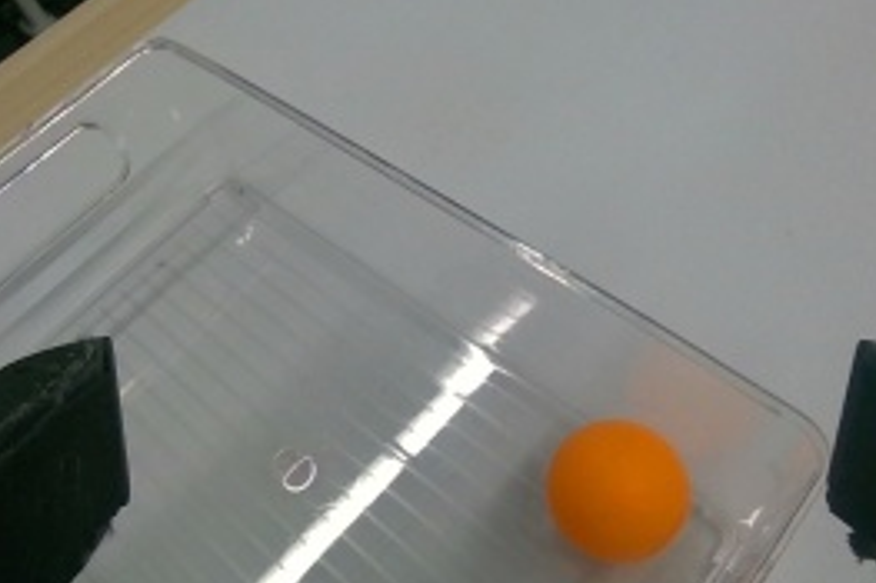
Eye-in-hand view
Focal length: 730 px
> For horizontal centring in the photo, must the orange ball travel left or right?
left
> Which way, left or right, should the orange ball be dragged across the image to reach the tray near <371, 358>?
left
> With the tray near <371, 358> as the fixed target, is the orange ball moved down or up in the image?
up
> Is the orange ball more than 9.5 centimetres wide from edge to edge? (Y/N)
N
